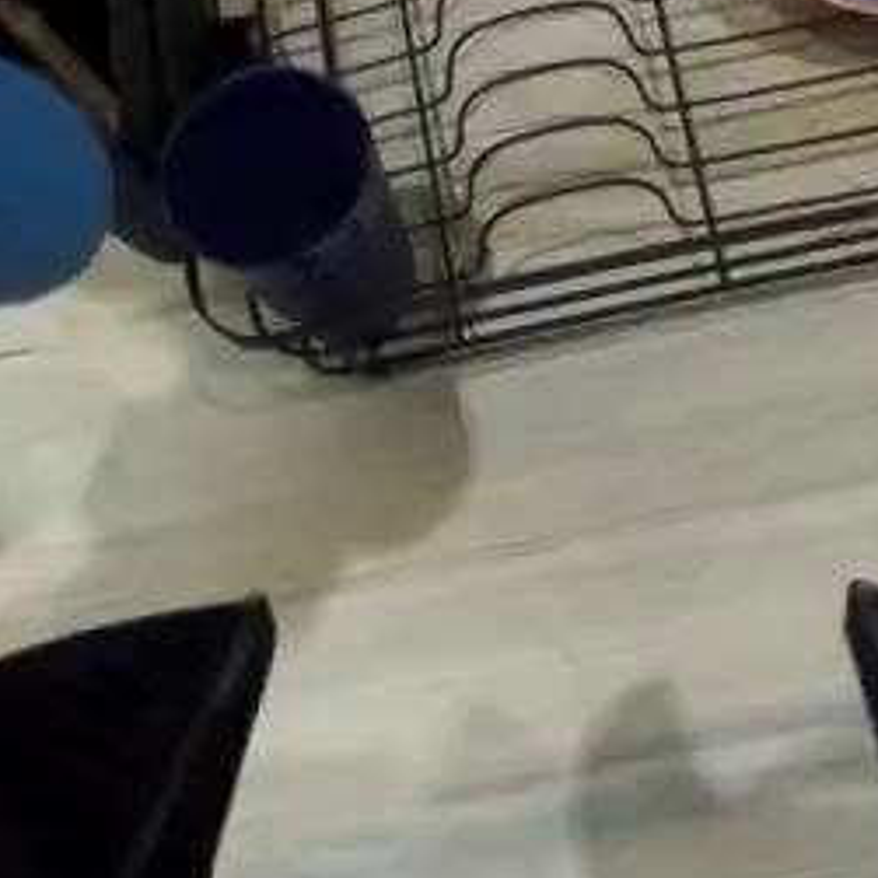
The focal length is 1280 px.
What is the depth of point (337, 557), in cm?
52.5
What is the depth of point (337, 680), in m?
0.513
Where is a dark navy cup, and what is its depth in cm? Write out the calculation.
Pixel: (271, 180)
Opposite edges: (197, 99), (405, 307)
Size in pixels = sqrt((405 - 197)^2 + (307 - 99)^2) = 294 px
Real size: about 11.2 cm
Depth = focal length * real size / size in pixels = 1280 * 11.2 / 294 = 48.8 cm
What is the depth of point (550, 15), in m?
0.568
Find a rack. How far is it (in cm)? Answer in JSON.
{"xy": [669, 138], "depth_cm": 54.8}
